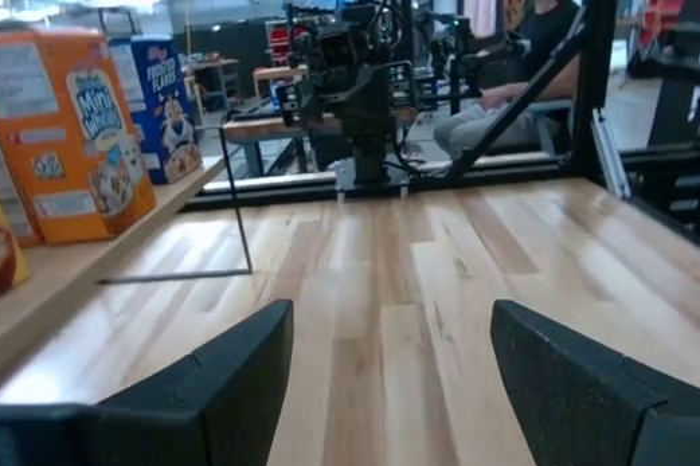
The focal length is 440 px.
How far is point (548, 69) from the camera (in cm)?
66.8
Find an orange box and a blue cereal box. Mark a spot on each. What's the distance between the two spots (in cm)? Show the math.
Orange box: at (47, 74), depth ~ 23.3 cm
Blue cereal box: at (143, 54), depth ~ 35.4 cm
Offset in the image plane ~ 6.5 cm
Depth offset = 35.4 - 23.3 = 12.1 cm
Distance = sqrt(offset in the image plane**2 + depth offset**2) = sqrt(6.5**2 + 12.1**2) = 13.7 cm
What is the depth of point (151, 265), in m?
0.594
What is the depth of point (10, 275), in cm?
22.5
